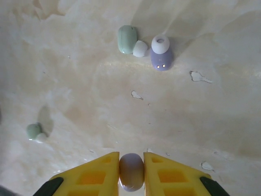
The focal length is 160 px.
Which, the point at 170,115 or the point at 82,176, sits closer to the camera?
the point at 82,176

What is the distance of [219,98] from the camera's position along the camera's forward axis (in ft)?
0.376

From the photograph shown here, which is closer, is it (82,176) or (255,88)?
(82,176)

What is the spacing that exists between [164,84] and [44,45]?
0.453 feet

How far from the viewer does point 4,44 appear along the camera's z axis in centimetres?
20.2

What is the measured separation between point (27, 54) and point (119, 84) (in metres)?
0.126

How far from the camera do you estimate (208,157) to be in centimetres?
12.6

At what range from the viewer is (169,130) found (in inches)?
5.32

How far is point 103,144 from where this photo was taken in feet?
0.551

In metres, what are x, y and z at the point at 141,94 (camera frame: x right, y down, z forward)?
(0.009, -0.005, 0.139)

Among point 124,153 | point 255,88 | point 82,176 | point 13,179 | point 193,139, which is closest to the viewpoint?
point 82,176

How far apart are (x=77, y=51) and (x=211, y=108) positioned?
0.428 ft

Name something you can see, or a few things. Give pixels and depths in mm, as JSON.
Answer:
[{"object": "table", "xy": [81, 102], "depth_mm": 168}]

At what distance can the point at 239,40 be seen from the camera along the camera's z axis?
103 mm

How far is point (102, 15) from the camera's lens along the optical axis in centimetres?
13.9

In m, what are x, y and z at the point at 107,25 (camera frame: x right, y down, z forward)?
(-0.020, -0.065, 0.139)

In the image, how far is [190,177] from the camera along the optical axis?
63mm

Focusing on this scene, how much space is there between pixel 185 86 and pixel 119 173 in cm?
7.8
